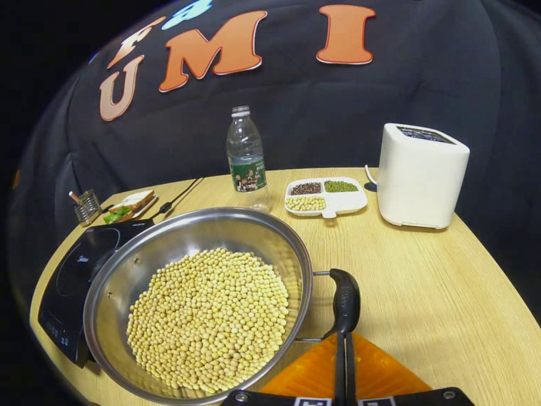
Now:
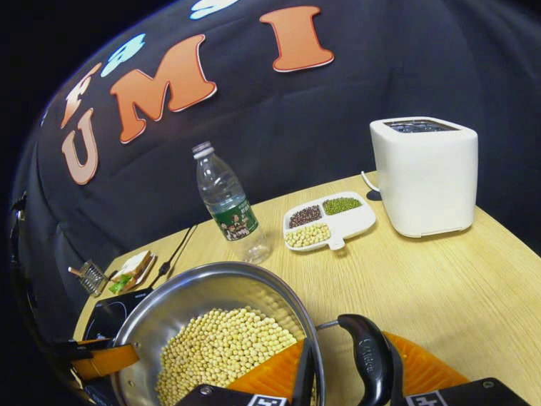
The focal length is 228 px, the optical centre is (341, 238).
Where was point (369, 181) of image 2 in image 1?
[369, 174]
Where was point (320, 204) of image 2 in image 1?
[322, 182]
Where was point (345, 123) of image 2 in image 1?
[362, 119]
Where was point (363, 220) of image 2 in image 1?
[356, 202]
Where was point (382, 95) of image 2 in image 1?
[403, 102]
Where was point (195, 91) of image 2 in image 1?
[241, 61]
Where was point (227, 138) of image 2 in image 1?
[256, 109]
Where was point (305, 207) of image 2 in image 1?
[308, 182]
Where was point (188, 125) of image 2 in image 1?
[225, 89]
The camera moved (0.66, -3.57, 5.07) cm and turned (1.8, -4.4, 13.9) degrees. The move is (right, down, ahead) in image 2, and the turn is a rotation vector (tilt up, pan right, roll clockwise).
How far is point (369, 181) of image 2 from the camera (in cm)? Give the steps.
In image 1: (369, 174)
Lens distortion: too large to triangulate
Depth by eye ≈ 50.8 cm
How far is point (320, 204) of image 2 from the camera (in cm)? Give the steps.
In image 1: (322, 182)
Lens distortion: too large to triangulate
Depth by eye ≈ 43.2 cm
